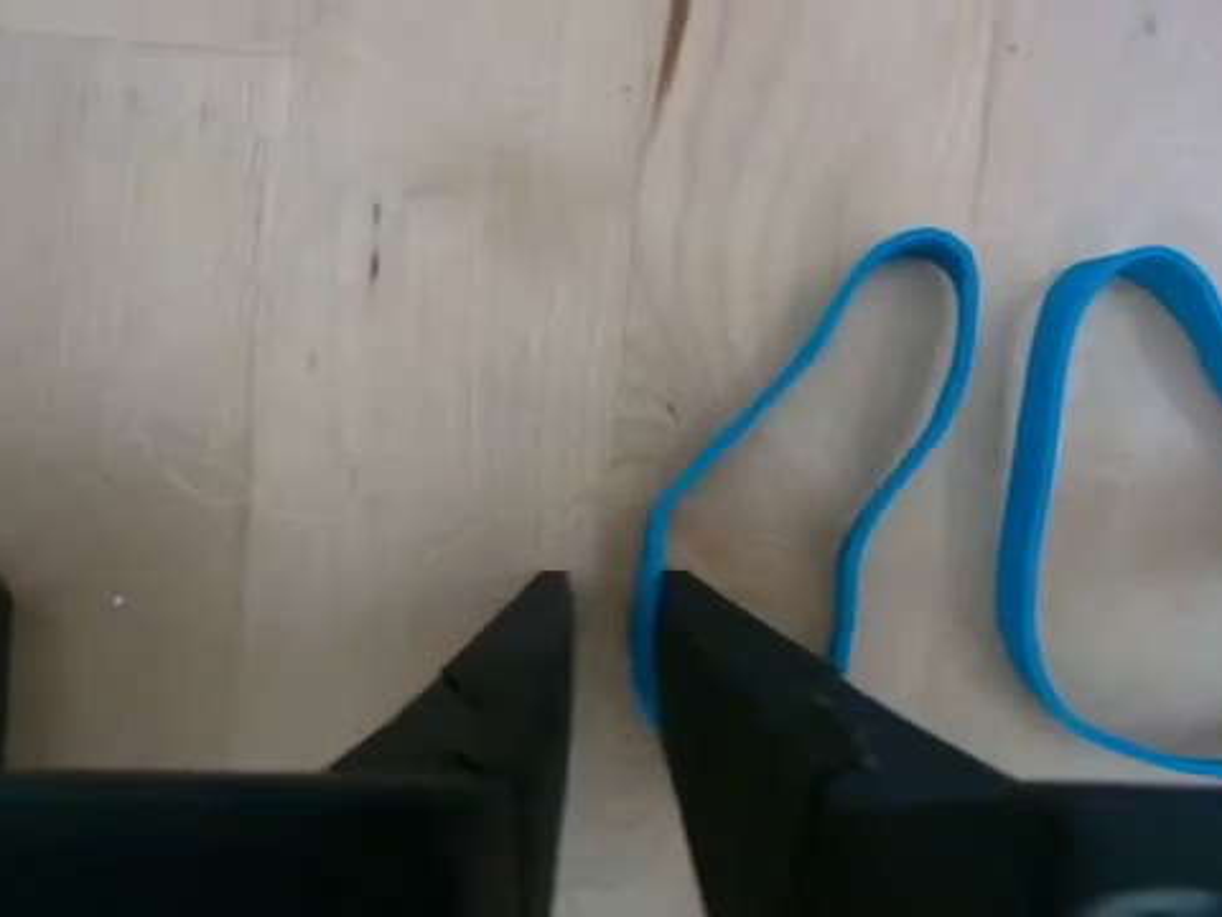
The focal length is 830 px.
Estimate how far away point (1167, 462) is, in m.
0.106
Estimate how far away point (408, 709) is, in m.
0.068
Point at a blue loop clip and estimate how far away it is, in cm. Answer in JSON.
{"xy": [1154, 268], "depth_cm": 10.2}
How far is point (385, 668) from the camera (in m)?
0.107
